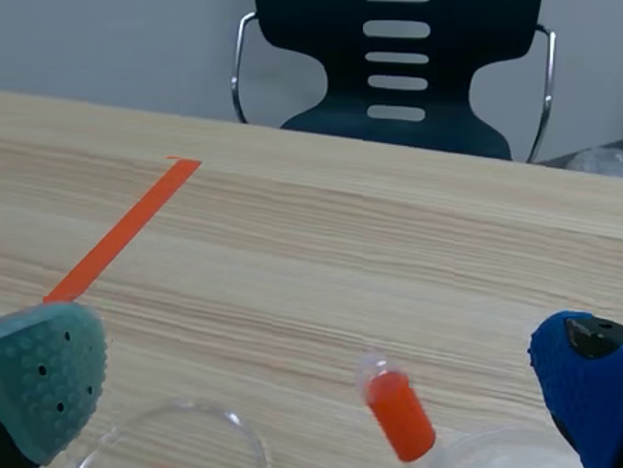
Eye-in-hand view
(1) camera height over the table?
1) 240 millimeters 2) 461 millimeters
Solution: 1
